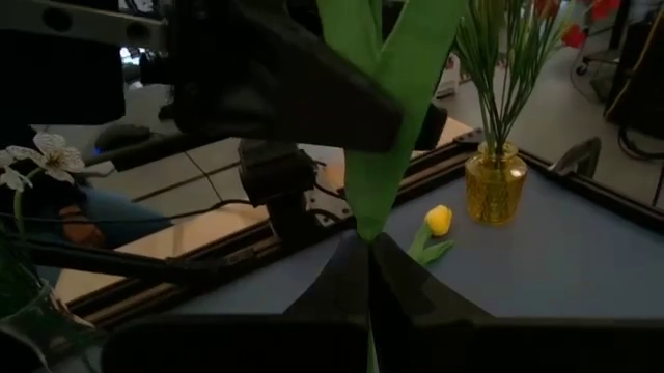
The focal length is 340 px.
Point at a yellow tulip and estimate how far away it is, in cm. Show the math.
Pixel: (441, 220)
Edge pixels: (434, 208), (447, 233)
Apparent size = sqrt((447 - 434)^2 + (233 - 208)^2) = 28 px
Real size: about 3.6 cm
Distance from the camera = focal length * real size / apparent size = 340 * 3.6 / 28 = 43.7 cm
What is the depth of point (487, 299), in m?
0.358
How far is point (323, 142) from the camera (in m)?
0.094
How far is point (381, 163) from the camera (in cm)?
9.9
